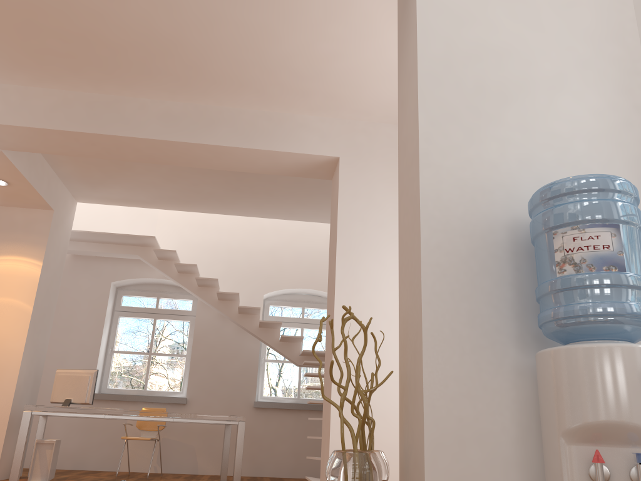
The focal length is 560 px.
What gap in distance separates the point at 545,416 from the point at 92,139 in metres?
4.44

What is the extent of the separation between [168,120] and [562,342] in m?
4.03

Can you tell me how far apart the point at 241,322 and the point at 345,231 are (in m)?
3.41

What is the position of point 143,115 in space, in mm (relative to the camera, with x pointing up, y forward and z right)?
(1116, 4962, -1586)

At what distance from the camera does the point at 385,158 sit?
16.8 feet

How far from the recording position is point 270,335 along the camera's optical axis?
7.74m

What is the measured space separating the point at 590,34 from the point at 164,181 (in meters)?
5.13

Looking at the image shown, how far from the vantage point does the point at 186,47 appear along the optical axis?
433 centimetres

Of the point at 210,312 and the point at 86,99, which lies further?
the point at 210,312

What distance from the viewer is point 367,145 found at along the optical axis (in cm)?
514

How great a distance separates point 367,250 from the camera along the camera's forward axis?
4806 mm

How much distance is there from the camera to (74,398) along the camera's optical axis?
606 centimetres

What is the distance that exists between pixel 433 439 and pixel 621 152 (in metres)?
1.54

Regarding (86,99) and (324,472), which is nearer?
(324,472)

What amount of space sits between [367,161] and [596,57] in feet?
8.55

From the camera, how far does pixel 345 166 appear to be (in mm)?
5045

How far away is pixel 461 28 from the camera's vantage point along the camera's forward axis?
8.54 ft

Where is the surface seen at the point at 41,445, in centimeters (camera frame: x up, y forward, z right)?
(-221, 599, -301)

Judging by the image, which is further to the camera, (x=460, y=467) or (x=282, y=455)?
(x=282, y=455)

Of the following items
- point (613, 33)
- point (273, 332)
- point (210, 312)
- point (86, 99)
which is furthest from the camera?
point (210, 312)

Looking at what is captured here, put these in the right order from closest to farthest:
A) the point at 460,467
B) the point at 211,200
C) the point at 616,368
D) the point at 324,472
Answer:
the point at 616,368, the point at 460,467, the point at 324,472, the point at 211,200

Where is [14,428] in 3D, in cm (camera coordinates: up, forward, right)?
(-204, 602, -332)

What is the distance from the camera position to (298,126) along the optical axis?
5.12m
